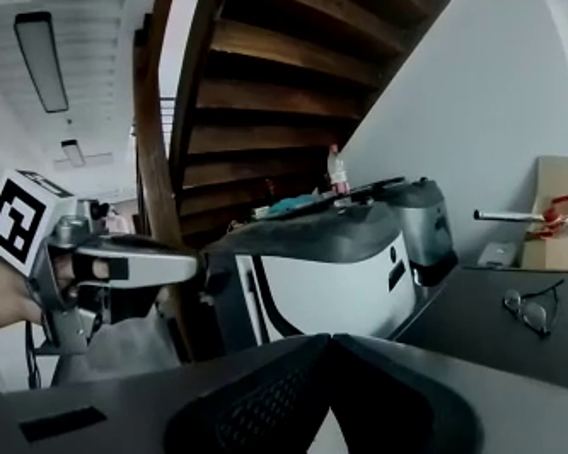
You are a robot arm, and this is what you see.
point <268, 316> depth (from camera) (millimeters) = 751
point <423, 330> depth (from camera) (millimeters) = 457
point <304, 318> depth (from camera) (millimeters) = 683
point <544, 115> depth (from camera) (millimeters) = 879
